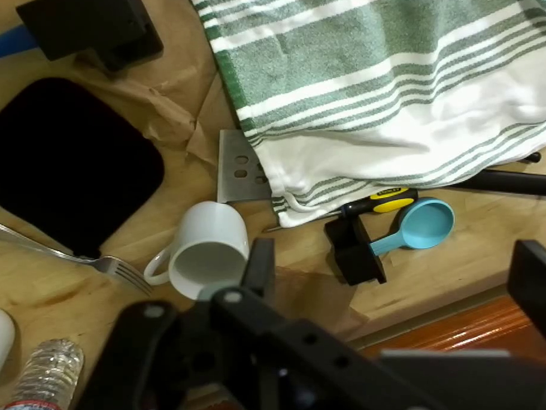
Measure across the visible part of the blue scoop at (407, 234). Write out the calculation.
Actual size ≈ 11.0 cm
Opposite edges: (376, 255), (450, 207)
Size in the image = √((450 − 376)² + (255 − 207)²) = 88 px
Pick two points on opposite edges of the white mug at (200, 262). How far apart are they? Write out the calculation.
Actual size ≈ 10.5 cm
Opposite edges: (179, 292), (237, 212)
Size in the image = √((237 − 179)² + (292 − 212)²) = 99 px
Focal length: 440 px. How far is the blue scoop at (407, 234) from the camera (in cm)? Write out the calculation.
Distance from the camera = focal length × actual size ÷ size in the image = 440 × 11.0 ÷ 88 = 55.0 cm
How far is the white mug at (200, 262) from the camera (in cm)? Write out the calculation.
Distance from the camera = focal length × actual size ÷ size in the image = 440 × 10.5 ÷ 99 = 46.7 cm
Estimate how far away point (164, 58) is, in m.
0.43
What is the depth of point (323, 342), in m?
0.09
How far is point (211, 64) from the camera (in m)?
0.43
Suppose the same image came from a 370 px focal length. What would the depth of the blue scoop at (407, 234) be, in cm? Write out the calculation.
Distance from the camera = focal length × actual size ÷ size in the image = 370 × 11.0 ÷ 88 = 46.2 cm
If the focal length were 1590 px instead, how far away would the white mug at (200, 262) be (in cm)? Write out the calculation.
Distance from the camera = focal length × actual size ÷ size in the image = 1590 × 10.5 ÷ 99 = 168.6 cm
